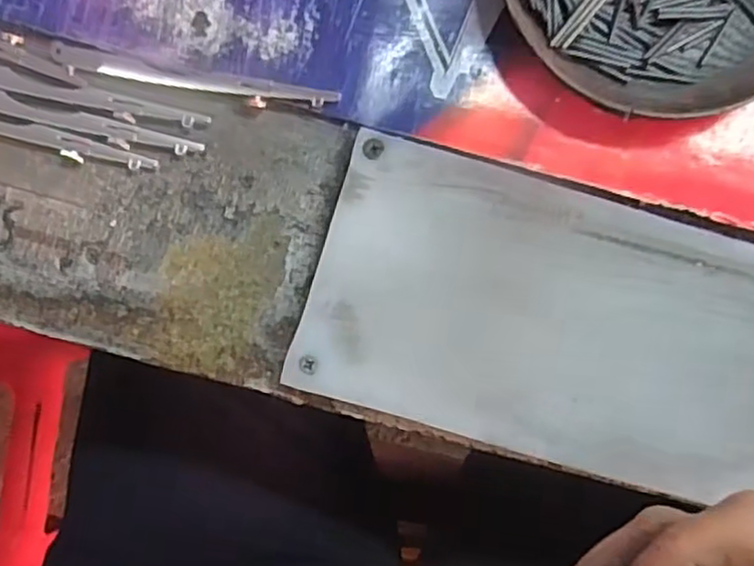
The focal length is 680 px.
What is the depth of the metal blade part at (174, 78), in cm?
23.8
